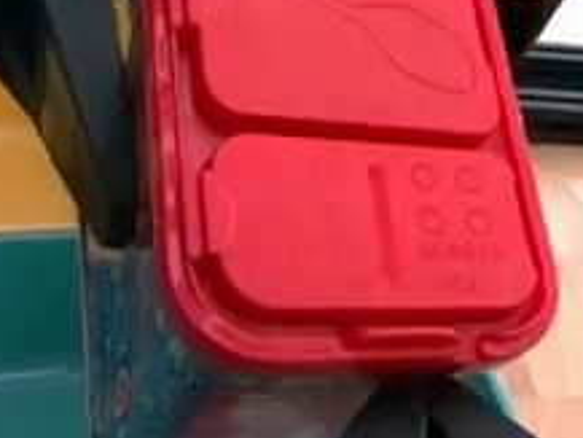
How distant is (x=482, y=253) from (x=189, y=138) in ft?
0.117

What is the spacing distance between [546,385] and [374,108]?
0.784ft

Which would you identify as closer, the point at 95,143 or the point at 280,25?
the point at 280,25

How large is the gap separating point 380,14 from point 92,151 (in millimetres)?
51

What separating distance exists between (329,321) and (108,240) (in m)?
0.051

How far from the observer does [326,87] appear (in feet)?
0.337

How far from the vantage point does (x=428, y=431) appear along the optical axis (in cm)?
8.9

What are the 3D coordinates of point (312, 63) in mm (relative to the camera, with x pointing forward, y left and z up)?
(104, -3, 18)

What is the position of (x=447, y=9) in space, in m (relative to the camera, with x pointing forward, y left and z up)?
(0.113, -0.020, 0.027)

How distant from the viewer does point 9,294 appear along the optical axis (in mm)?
262

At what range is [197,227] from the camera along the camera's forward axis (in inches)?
3.75

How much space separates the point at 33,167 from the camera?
1.218 ft

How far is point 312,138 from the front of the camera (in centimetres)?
10.2

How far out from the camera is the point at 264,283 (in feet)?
0.302

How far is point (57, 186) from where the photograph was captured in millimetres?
364

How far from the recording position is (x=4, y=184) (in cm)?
36.0

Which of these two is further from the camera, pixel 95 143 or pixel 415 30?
pixel 95 143

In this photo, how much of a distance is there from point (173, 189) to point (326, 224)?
0.017 metres

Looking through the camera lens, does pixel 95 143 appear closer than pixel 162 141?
No

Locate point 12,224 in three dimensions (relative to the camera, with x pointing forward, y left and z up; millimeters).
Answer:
(342, 108, -2)

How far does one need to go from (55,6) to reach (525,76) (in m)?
0.382
